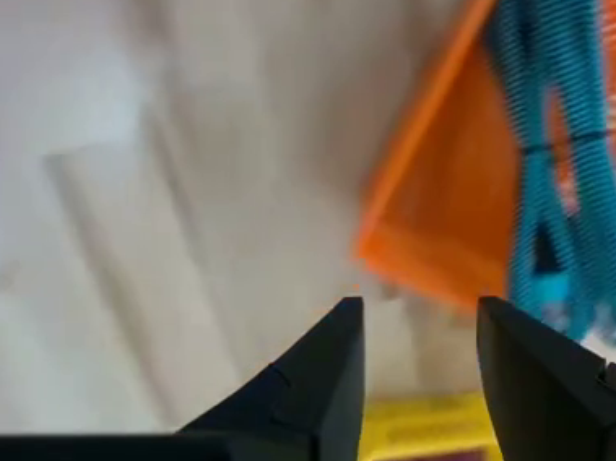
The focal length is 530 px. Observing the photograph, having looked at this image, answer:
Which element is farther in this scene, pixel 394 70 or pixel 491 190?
pixel 491 190

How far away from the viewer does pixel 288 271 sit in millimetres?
257

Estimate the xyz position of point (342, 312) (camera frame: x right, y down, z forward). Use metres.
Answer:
(0.007, 0.015, 0.099)

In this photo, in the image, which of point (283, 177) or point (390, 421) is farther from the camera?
point (390, 421)

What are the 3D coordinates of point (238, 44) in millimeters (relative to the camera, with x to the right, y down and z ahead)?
(-28, -77, 226)

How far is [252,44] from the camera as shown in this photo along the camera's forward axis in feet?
0.74

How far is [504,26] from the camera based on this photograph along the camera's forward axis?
195 millimetres

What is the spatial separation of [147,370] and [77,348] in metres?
0.03

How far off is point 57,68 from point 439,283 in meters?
0.17

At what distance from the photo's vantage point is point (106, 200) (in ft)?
0.78

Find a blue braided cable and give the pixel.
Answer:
(564, 158)

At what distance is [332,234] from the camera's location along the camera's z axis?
0.833 feet

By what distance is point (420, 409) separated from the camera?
278 millimetres

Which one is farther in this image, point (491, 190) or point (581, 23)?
point (491, 190)

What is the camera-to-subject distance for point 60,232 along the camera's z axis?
0.24 m

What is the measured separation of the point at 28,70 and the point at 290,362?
0.638ft

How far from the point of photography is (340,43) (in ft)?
0.75

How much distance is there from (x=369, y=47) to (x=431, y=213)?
8.3cm
